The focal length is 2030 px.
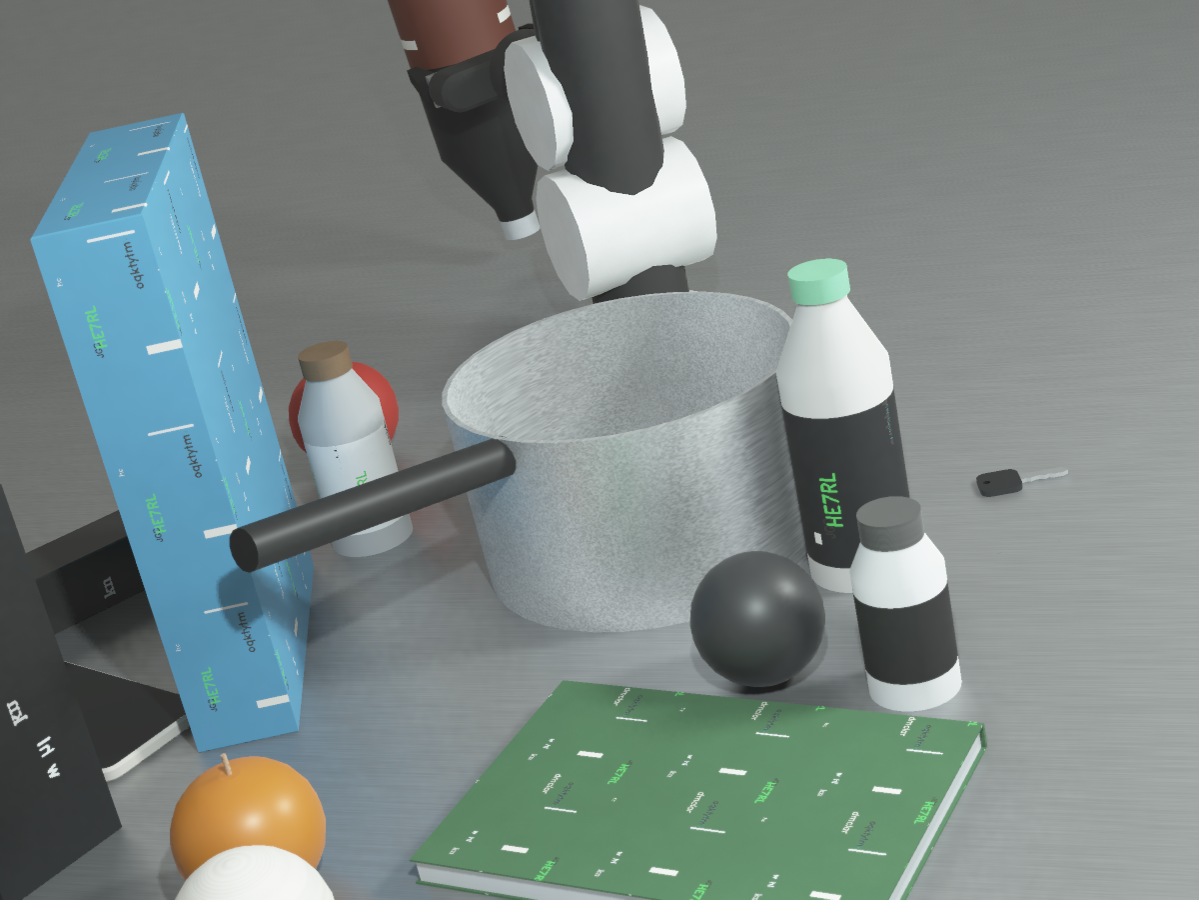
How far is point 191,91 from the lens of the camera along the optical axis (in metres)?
2.511

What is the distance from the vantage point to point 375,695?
3.527ft

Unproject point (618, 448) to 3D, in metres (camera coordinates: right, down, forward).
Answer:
(0.010, -0.001, 1.034)

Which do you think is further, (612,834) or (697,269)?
(697,269)

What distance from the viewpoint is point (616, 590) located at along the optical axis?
1.073 metres

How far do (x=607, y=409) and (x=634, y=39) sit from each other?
0.245 m

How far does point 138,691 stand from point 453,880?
287 millimetres

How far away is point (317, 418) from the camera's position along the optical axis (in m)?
1.196

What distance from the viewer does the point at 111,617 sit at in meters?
1.221

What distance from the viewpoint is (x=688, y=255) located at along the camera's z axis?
1.358 meters

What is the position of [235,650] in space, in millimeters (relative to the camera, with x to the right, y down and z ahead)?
(-185, 102, 1034)

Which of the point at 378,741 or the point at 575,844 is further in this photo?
the point at 378,741

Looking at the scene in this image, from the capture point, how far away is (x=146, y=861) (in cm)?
97.4

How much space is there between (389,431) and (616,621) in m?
0.315

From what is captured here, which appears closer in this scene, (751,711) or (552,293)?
(751,711)

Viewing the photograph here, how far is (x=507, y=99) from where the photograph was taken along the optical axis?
1456 mm

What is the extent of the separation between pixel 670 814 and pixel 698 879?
51 mm
